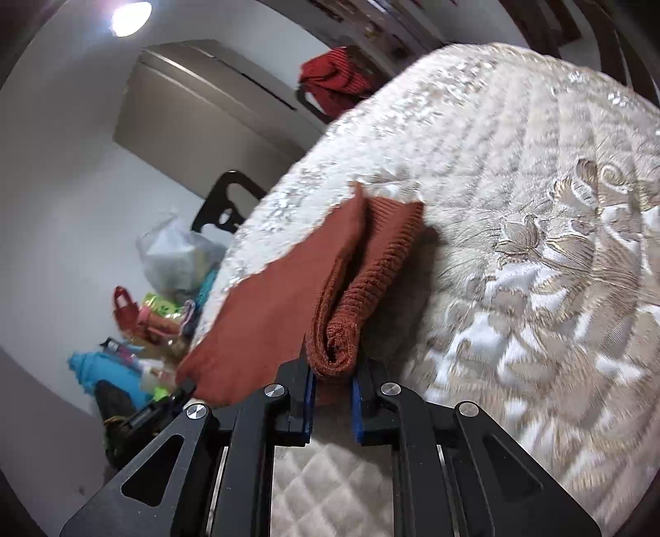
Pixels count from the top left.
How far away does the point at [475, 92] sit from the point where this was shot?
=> 18.8 centimetres
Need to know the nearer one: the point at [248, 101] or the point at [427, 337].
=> the point at [427, 337]
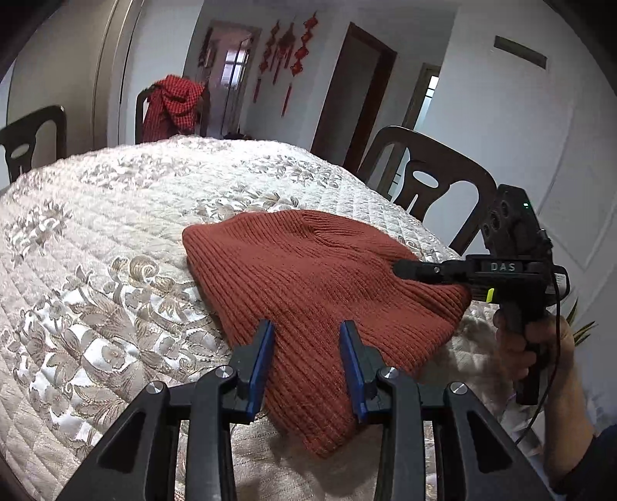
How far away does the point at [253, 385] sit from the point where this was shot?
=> 7.5 centimetres
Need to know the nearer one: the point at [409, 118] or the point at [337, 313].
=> the point at [337, 313]
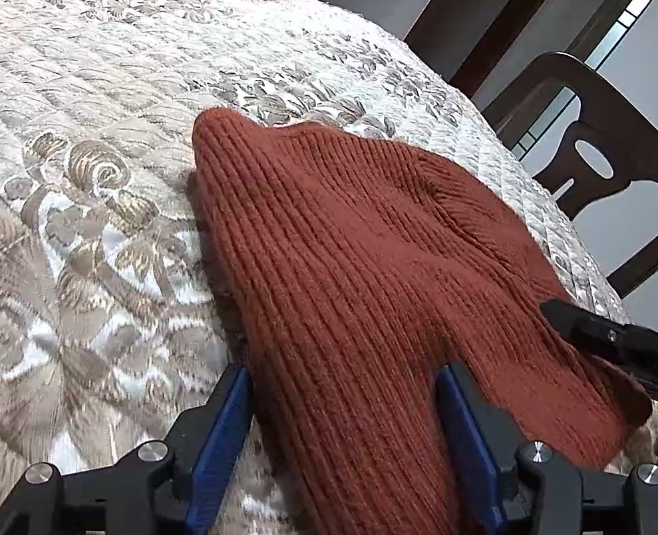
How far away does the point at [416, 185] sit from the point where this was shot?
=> 20.1 centimetres
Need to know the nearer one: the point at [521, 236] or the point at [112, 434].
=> the point at [112, 434]
